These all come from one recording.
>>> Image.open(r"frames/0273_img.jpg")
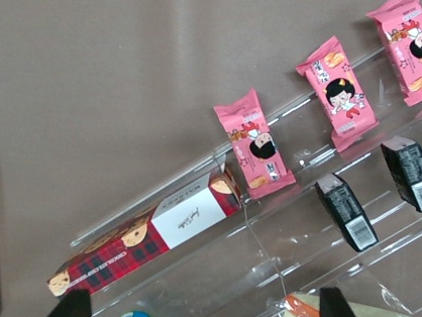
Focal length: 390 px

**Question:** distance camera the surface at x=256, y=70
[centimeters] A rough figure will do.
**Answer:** 51 cm

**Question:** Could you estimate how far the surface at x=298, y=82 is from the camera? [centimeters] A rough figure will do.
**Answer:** 50 cm

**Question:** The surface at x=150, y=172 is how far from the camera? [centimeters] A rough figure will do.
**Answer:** 54 cm

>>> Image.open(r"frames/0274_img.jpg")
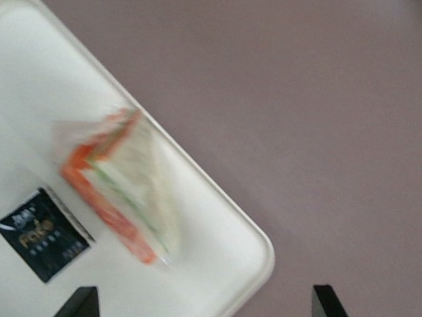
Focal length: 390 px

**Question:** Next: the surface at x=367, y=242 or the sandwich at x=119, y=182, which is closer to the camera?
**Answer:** the sandwich at x=119, y=182

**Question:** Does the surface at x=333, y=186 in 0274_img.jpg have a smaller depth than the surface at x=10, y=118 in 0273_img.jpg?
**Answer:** yes

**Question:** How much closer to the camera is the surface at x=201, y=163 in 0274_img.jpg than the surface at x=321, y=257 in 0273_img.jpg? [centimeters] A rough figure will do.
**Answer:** 13 cm

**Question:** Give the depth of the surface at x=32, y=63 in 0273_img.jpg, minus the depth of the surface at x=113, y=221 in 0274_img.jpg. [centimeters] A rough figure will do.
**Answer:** 19 cm

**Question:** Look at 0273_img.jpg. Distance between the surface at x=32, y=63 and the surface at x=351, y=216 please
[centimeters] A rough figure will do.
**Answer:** 44 cm

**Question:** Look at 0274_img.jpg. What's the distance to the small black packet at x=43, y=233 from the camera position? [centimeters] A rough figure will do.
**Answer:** 36 cm

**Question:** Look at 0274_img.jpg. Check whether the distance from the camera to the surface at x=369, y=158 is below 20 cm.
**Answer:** no

